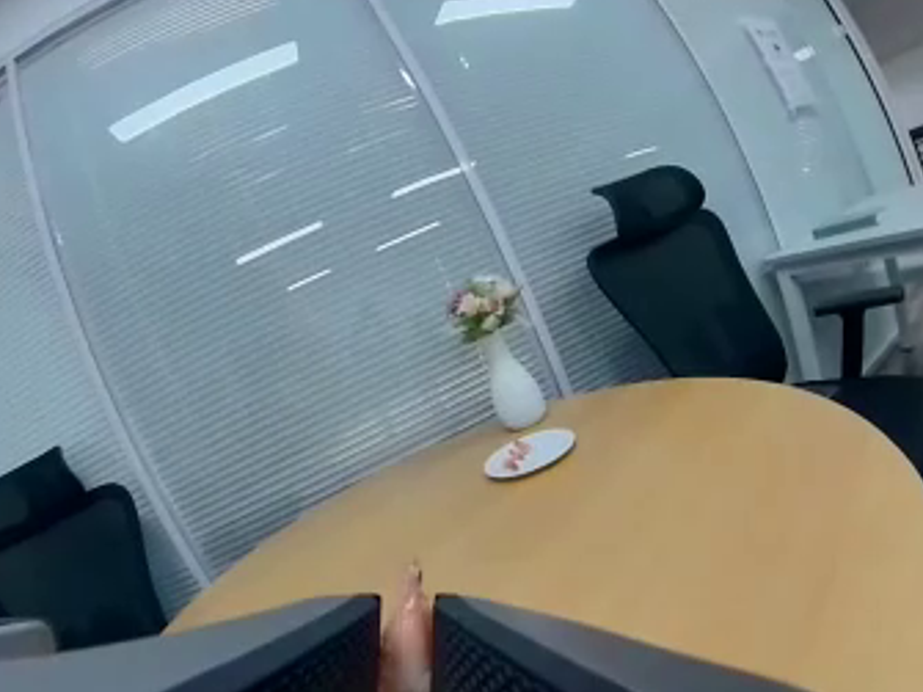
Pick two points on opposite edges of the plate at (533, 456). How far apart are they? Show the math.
True size ≈ 15.3 cm
Edges: (483, 470), (575, 439)
Size in pixels = √((575 − 483)² + (470 − 439)²) = 97 px
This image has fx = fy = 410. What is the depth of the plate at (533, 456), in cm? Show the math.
Distance = focal length × true size / size in pixels = 410 × 15.3 / 97 = 64.7 cm
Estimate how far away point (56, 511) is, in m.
0.843
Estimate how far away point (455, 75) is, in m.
1.000
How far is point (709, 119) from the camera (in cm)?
111.2
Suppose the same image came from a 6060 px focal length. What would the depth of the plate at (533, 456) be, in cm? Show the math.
Distance = focal length × true size / size in pixels = 6060 × 15.3 / 97 = 955.9 cm
